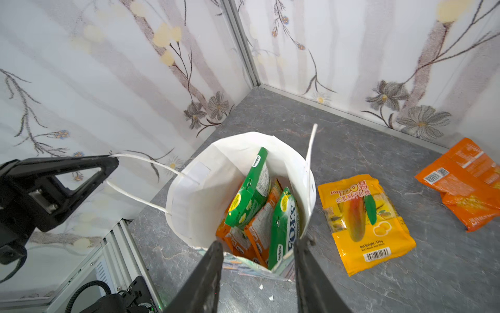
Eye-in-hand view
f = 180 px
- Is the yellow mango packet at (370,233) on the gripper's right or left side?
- Right.
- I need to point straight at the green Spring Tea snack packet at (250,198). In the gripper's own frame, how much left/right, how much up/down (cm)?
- 0.7 cm to the left, 10.1 cm down.
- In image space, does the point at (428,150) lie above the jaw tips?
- Yes.
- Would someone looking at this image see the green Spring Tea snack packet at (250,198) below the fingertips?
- No.
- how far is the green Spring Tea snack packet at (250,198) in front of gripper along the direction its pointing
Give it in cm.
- Approximately 16.0 cm.
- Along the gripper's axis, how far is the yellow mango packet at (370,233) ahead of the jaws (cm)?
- Approximately 18.4 cm.
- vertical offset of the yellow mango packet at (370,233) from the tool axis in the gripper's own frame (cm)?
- 20.1 cm down.
